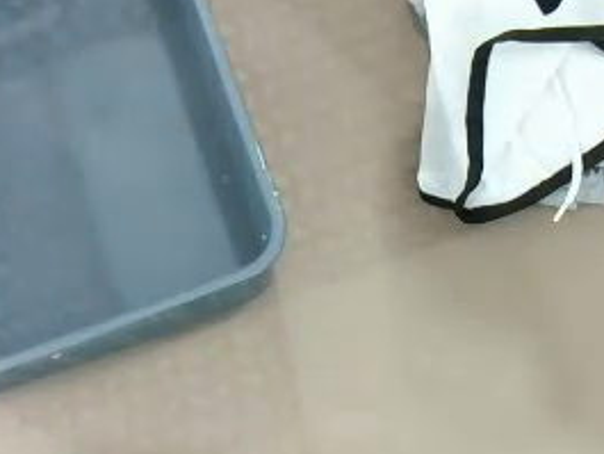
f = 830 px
Estimate depth: the spot at pixel (308, 122). Measure in cm. Return JSON.
Answer: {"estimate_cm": 49.9}
Find the distance between the spot at pixel (242, 229) and the camera. Measure in cm. Return JSON.
Answer: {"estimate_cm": 47.2}
Check whether the distance from the camera to the spot at pixel (393, 55) is below 29 cm. Return JSON.
Answer: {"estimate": false}
Report the depth value at the spot at pixel (397, 215). Measure in cm. Return JSON.
Answer: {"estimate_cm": 48.5}
distance camera the spot at pixel (504, 201)
Measure in cm. Return JSON.
Answer: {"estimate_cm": 46.2}
How far is the spot at pixel (281, 293) from me, looking through this camera? Measure in cm. Return JSON.
Answer: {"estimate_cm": 47.7}
So how far is the spot at pixel (397, 215) from the spot at pixel (413, 311)? Measure in cm. Return JSON.
Answer: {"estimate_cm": 5.8}
